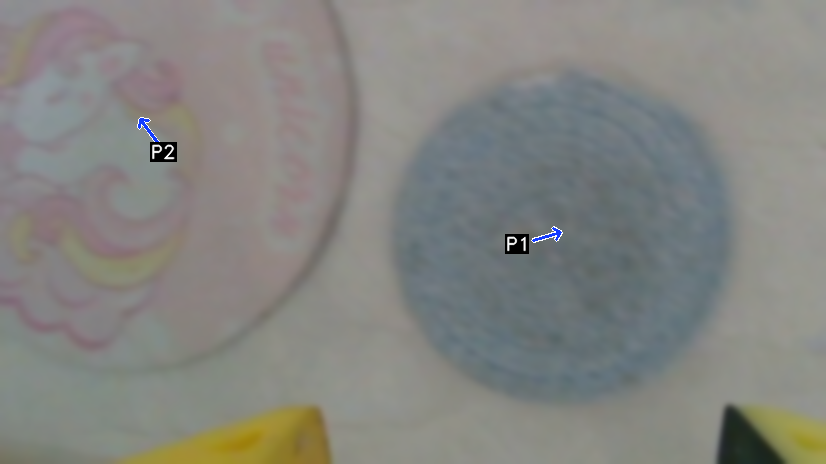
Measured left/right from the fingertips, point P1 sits twelve millimetres right.
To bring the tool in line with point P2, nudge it left.
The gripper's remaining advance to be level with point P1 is one hundred seventeen millimetres.
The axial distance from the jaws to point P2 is one hundred sixty-one millimetres.
